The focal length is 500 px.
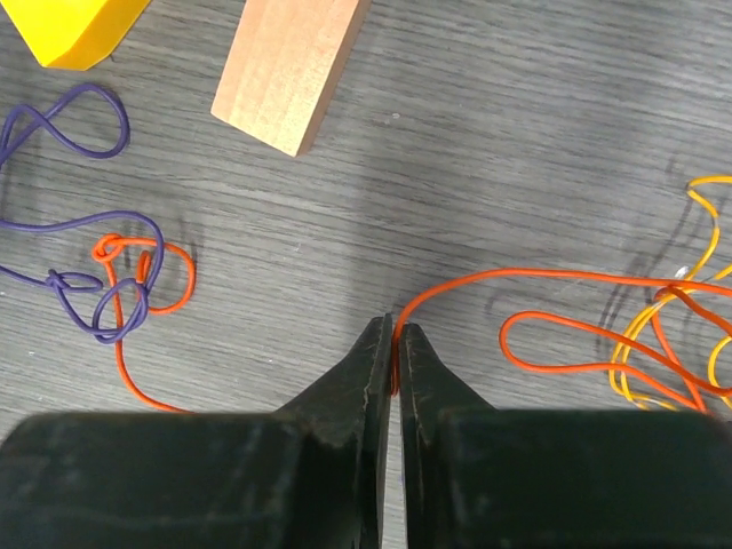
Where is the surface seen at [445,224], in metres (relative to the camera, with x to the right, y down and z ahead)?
(0.024, -0.015, 0.144)

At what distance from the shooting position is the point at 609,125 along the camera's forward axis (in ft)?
0.416

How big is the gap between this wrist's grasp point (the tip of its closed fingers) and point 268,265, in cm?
4.5

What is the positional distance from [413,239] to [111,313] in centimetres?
10.7

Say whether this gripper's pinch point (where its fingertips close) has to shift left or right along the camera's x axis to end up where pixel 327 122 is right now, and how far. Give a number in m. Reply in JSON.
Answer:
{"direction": "left", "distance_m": 0.019}

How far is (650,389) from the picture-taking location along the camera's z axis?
0.148 m

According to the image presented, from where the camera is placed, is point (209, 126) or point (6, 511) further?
point (209, 126)

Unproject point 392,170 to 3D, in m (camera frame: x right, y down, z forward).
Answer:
(0.008, -0.030, 0.141)

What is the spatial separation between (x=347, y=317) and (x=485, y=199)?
0.186 ft

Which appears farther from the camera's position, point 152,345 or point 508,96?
point 152,345

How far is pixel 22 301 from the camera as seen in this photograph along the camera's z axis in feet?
0.590

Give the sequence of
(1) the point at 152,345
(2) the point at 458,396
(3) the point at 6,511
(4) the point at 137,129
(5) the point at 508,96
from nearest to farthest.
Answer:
(3) the point at 6,511 < (2) the point at 458,396 < (5) the point at 508,96 < (4) the point at 137,129 < (1) the point at 152,345

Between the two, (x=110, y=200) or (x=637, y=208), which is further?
(x=110, y=200)

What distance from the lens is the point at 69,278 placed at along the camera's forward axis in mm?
174

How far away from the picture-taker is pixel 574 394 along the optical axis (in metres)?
0.154

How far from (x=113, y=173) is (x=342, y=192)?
72 mm

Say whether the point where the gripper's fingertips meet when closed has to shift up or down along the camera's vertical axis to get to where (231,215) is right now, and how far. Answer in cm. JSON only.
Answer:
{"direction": "up", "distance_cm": 3.5}

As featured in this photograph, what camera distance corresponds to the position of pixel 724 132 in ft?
0.400

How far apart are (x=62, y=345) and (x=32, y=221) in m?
0.045

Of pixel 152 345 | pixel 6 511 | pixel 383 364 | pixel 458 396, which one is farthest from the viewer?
pixel 152 345

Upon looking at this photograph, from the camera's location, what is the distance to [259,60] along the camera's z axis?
0.126 m

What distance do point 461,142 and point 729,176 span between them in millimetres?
72

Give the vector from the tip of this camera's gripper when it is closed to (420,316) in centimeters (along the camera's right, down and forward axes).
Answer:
(0.9, -0.4, 0.5)

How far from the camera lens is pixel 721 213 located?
12.8 centimetres

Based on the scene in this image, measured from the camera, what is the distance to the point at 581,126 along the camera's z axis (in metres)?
0.128

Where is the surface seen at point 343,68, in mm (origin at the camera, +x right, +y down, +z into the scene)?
(-6, -56, 135)

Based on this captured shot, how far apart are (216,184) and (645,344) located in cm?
13.9
